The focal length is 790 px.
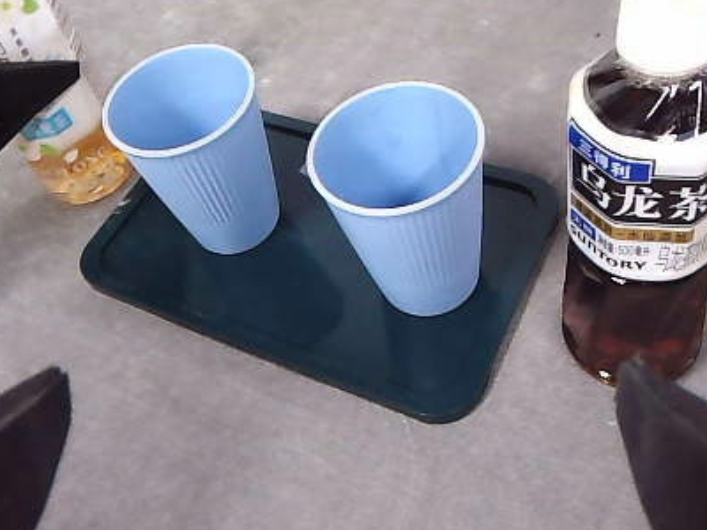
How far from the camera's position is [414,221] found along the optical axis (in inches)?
13.61

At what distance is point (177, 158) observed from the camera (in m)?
0.394

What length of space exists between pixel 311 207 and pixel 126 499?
192 mm

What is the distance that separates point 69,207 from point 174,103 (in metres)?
0.132

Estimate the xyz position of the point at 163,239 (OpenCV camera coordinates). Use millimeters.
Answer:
(-119, -16, 496)

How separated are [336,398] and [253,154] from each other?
0.448ft

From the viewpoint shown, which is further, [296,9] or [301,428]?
[296,9]

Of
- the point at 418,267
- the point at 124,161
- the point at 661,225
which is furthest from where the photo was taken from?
the point at 124,161

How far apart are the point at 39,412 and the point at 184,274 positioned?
36.9cm

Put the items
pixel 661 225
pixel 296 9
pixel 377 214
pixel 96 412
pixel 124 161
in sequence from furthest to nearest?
pixel 296 9 → pixel 124 161 → pixel 96 412 → pixel 377 214 → pixel 661 225

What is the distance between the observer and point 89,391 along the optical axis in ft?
1.469

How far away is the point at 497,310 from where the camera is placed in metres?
0.422

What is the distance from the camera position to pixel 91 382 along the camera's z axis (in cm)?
45.0

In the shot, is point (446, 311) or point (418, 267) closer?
point (418, 267)

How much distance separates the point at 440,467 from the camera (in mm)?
387

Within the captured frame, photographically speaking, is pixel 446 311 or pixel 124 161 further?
pixel 124 161

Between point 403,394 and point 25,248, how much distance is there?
27.5 centimetres

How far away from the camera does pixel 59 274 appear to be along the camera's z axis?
0.500 m

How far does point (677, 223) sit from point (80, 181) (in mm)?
366

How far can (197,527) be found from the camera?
394 millimetres

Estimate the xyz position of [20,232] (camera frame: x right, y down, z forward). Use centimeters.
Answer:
(-22.1, -2.2, 52.7)

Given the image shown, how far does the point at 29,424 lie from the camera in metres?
0.110

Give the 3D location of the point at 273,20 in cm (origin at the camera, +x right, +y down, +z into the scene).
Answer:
(-6.2, -19.0, 60.4)
